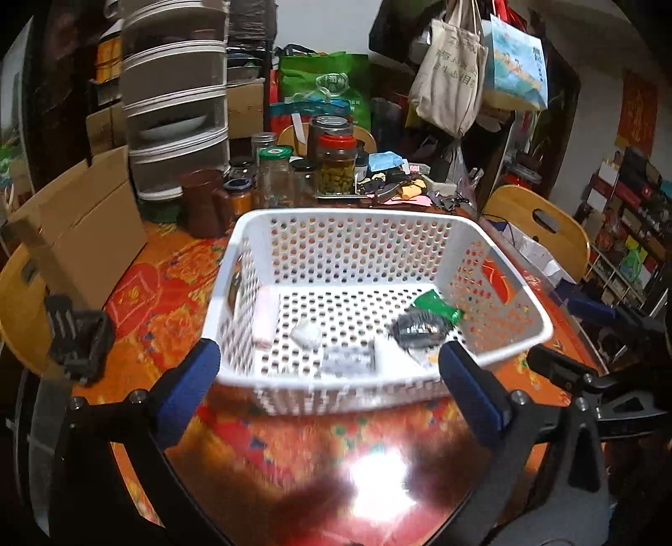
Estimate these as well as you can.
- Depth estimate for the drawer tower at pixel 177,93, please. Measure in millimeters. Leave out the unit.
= 325
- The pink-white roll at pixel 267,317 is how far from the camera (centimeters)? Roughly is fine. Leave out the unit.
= 28
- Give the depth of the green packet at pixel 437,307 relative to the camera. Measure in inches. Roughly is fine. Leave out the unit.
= 12
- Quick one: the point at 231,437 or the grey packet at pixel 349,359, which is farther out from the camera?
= grey packet at pixel 349,359
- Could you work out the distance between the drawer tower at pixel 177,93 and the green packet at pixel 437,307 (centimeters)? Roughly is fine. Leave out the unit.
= 55
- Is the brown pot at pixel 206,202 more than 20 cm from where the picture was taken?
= yep
